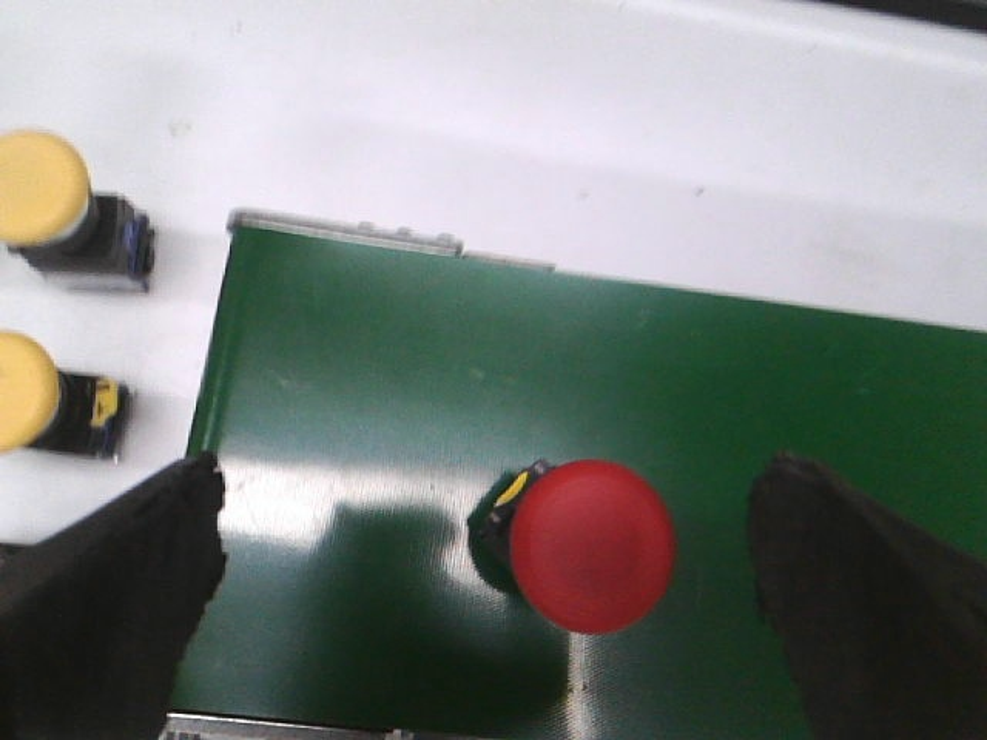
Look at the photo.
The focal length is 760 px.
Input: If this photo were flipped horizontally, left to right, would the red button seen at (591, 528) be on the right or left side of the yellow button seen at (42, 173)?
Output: left
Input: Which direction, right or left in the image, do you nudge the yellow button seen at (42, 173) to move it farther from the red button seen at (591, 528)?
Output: left
